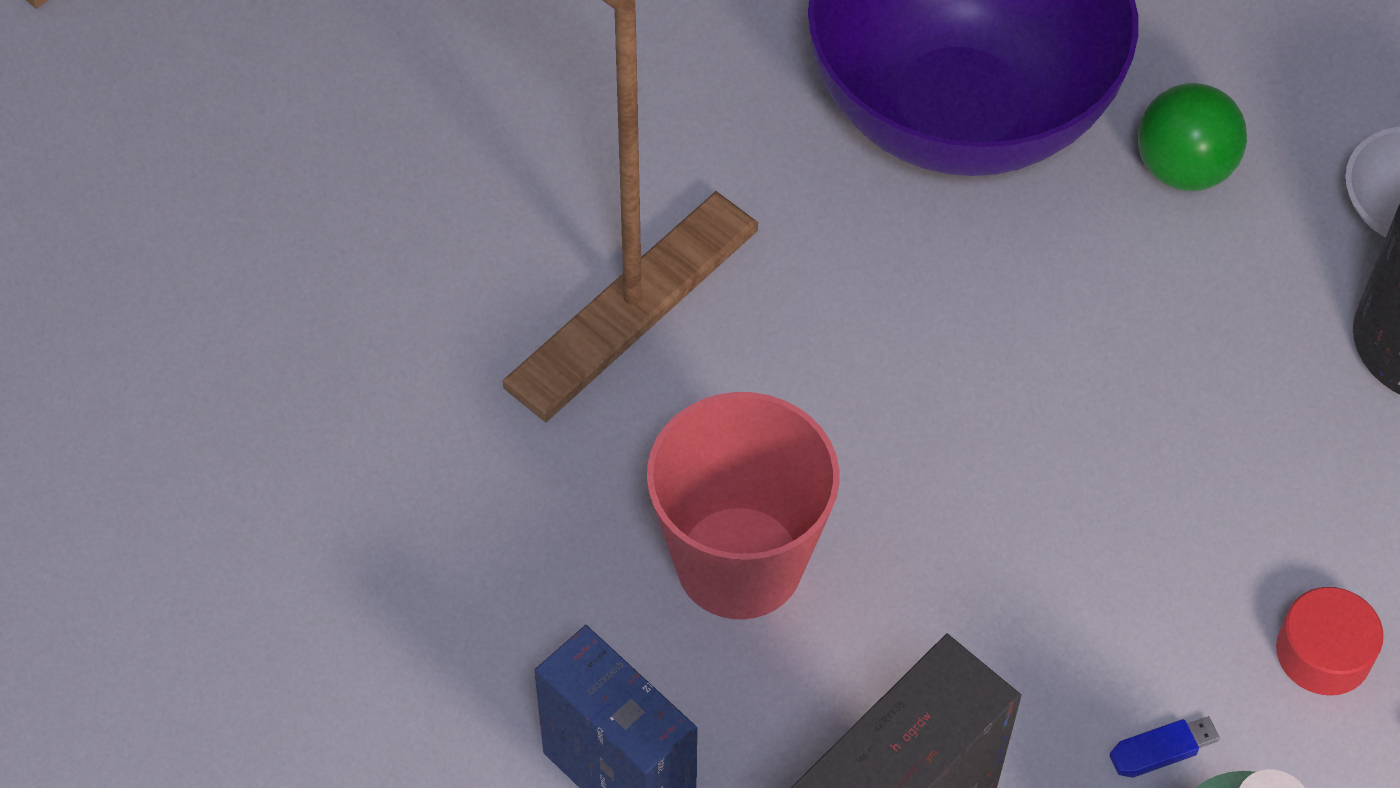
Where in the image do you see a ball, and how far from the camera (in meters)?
[1192,137], 1.354 meters

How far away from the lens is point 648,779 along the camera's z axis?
1.13m

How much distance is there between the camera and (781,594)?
4.092 ft

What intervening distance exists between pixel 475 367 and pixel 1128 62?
0.37 m

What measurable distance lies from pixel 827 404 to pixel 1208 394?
194 millimetres

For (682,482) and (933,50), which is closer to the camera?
(682,482)

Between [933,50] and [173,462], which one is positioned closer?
[173,462]

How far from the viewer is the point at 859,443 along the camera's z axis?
131.6 centimetres

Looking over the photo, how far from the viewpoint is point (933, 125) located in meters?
1.42

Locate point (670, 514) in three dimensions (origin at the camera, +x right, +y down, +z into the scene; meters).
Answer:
(-0.014, 0.057, 1.247)

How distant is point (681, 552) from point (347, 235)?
292 mm

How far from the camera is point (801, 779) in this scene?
1.04 meters

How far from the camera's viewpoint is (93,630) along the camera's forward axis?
4.129 ft

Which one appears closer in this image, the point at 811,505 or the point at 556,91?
the point at 811,505

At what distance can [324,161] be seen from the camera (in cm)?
140.4

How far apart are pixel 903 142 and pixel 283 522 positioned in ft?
1.20

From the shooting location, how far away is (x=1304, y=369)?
4.397 ft

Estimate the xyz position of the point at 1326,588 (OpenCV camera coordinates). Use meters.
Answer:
(0.298, 0.092, 1.246)

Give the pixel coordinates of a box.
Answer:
[611,721]
